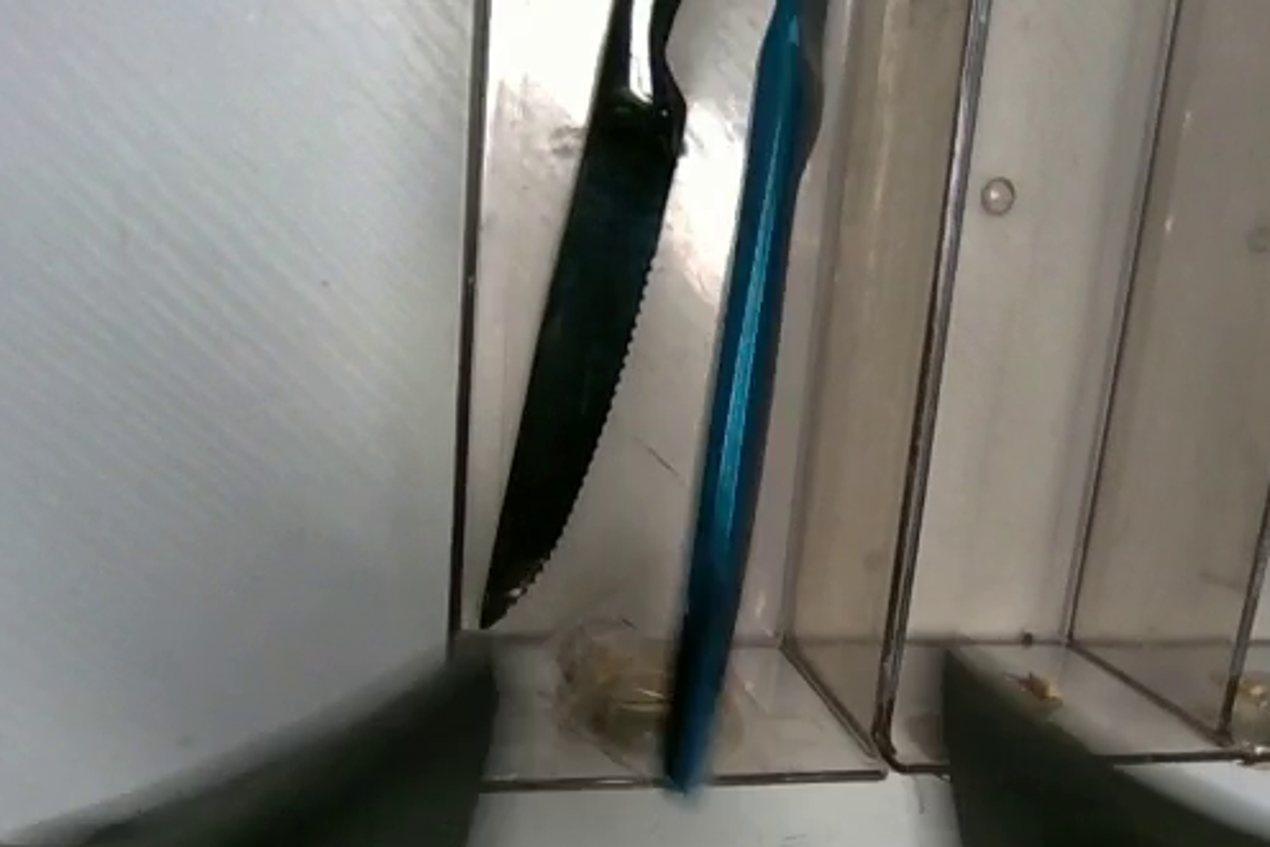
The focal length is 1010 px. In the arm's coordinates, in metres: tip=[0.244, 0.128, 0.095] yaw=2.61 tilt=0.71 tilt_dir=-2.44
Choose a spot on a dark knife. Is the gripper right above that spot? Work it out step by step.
Dark knife: pixel (638, 106)
Where the gripper would land: (627, 535)
Offset right in the image: about 0.003 m
Offset up in the image: about 0.090 m
Image right, in the arm's axes = (cos(yaw), sin(yaw)) = (cos(2.61), sin(2.61)) = (-0.862, 0.507)
Image up, in the arm's axes = (-sin(yaw), cos(yaw)) = (-0.507, -0.862)
Move = offset right * image right + offset up * image up = 0.003 * (-0.862, 0.507) + 0.090 * (-0.507, -0.862) = (-0.048, -0.076) m
Target = tip + move = (0.244, 0.128) + (-0.048, -0.076) = (0.196, 0.052) m
Length of the move = sqrt((-0.048)^2 + (-0.076)^2) = 0.090 m
Lined up (within 0.02 m)? 0.090 >= 0.02, so no
